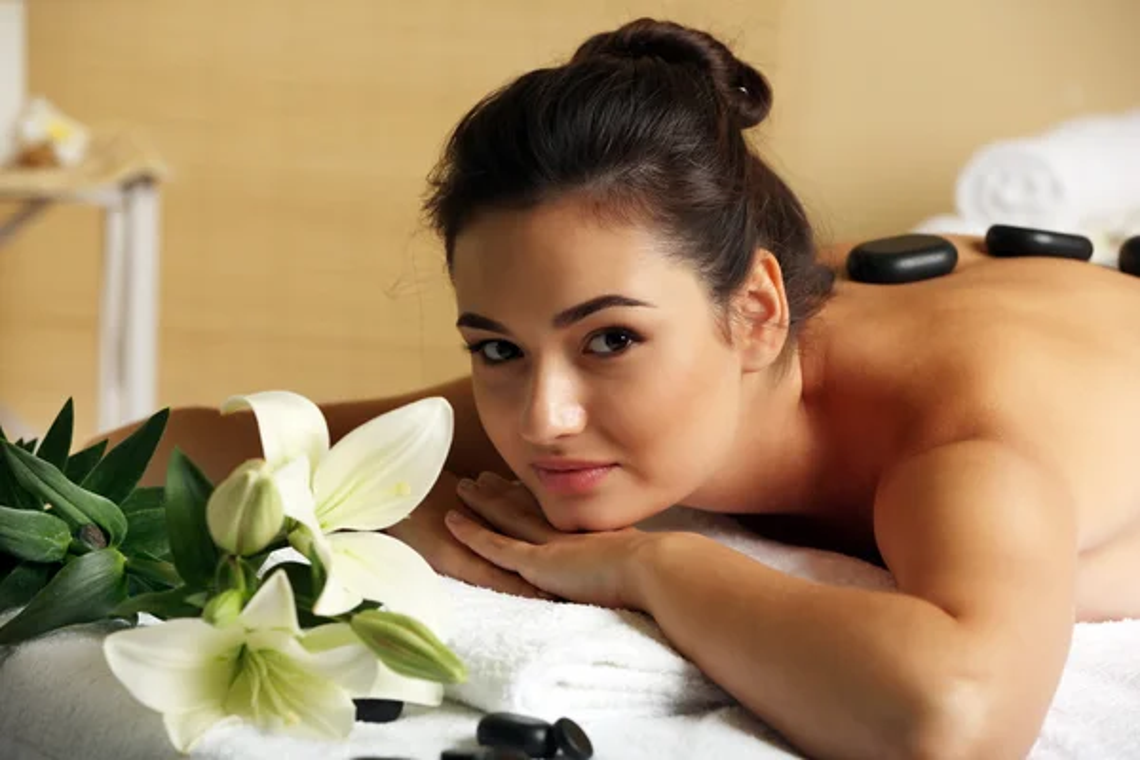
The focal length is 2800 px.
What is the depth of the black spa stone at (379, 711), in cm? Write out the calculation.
Opposite edges: (355, 711), (403, 711)
True size ≈ 2.0 cm
Size in the image = 403 - 355 = 48 px
Depth = focal length × true size / size in the image = 2800 × 2.0 / 48 = 116.7 cm
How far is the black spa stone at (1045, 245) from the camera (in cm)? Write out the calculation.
Opposite edges: (984, 239), (1093, 250)
True size ≈ 6.3 cm
Size in the image = √((1093 - 984)² + (250 - 239)²) = 110 px
Depth = focal length × true size / size in the image = 2800 × 6.3 / 110 = 160.4 cm
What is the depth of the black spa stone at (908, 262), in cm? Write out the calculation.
Opposite edges: (845, 269), (957, 250)
True size ≈ 6.3 cm
Size in the image = √((957 - 845)² + (269 - 250)²) = 114 px
Depth = focal length × true size / size in the image = 2800 × 6.3 / 114 = 154.7 cm
